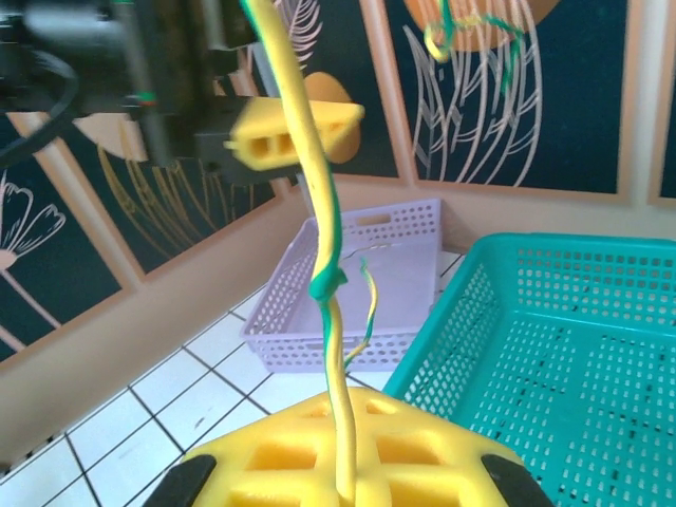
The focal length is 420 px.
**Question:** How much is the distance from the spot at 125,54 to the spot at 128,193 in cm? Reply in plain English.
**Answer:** The spot at 125,54 and the spot at 128,193 are 59.8 cm apart.

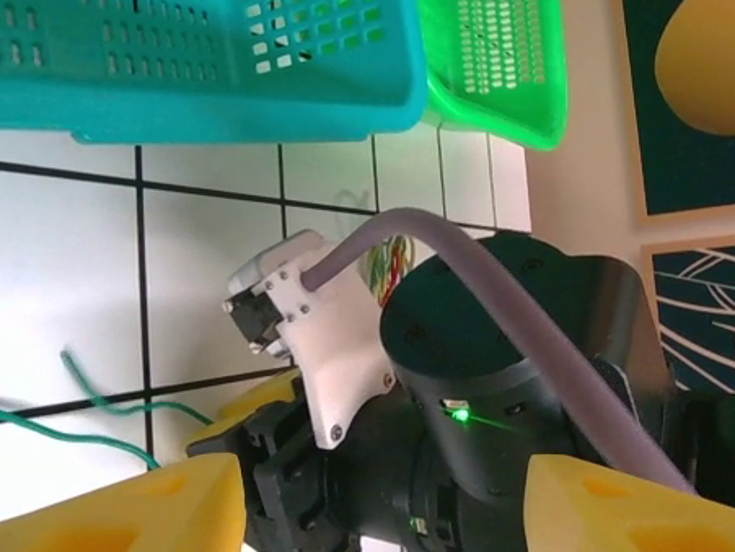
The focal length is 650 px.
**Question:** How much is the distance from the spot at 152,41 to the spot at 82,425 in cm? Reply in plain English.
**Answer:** The spot at 152,41 and the spot at 82,425 are 18.6 cm apart.

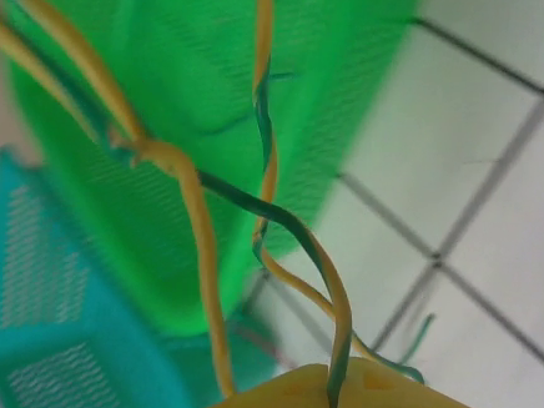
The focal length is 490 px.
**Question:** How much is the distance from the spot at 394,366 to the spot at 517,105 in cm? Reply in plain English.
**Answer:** The spot at 394,366 and the spot at 517,105 are 16.0 cm apart.

